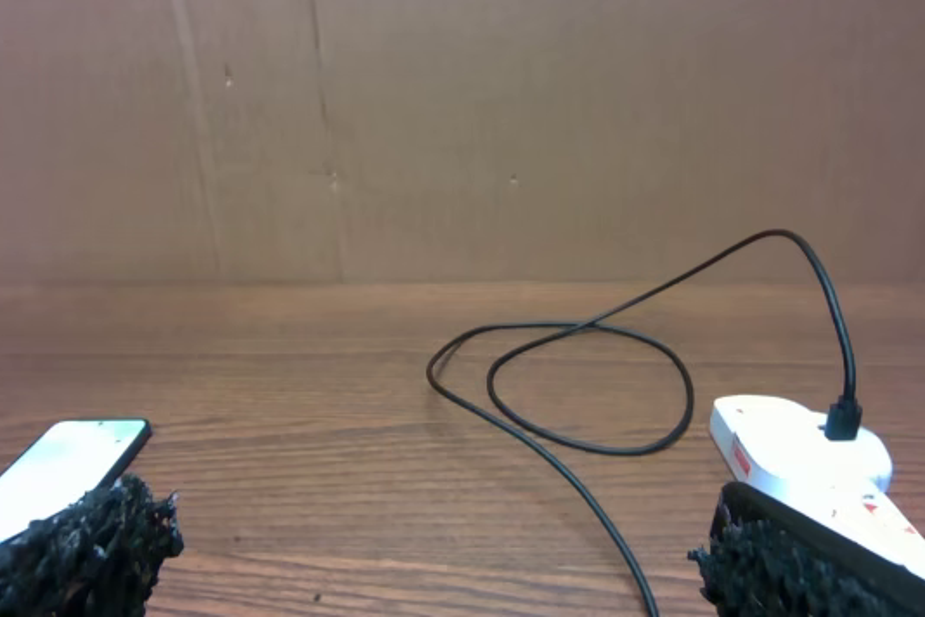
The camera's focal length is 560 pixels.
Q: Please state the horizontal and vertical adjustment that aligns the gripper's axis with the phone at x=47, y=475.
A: 0.259 metres left and 0.182 metres down.
